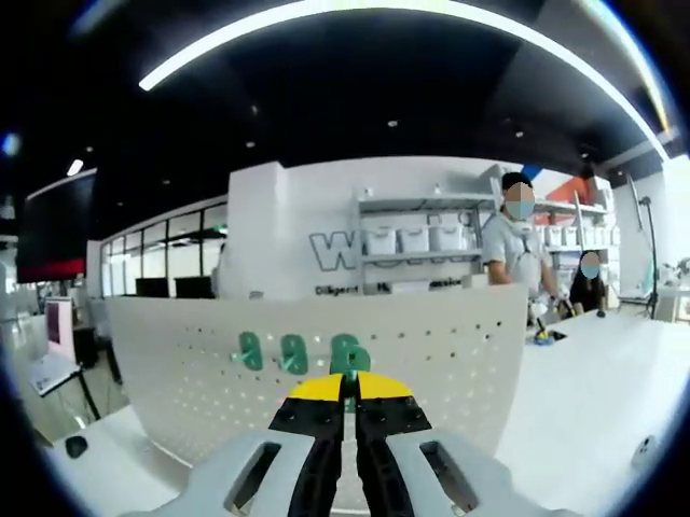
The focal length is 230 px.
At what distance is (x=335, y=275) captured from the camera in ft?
9.05

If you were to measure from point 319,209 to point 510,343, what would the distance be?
2.77 meters

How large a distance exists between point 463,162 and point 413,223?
1.16 m

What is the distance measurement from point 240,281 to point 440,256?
7.306ft

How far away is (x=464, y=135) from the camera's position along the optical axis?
84.17 inches

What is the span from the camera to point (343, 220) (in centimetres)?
275.0

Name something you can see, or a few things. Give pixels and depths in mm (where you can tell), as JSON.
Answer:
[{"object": "bench", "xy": [604, 377]}, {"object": "green hook", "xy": [348, 355], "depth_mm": 130}, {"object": "upright pegboard", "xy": [431, 355], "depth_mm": 199}]

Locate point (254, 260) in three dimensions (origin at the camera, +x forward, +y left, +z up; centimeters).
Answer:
(258.0, 112.8, 8.3)

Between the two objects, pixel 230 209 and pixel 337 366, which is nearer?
pixel 337 366

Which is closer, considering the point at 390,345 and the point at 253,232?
the point at 390,345

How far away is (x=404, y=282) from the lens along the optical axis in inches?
99.98

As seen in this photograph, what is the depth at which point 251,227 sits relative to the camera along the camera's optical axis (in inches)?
102.47

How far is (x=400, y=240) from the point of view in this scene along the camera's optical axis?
211.2cm

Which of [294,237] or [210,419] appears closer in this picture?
[210,419]

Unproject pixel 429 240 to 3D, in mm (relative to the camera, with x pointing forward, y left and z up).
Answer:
(2082, -766, 252)

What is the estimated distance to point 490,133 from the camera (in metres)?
2.00

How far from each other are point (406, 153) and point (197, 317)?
2.96 meters

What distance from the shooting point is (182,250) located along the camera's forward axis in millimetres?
3547
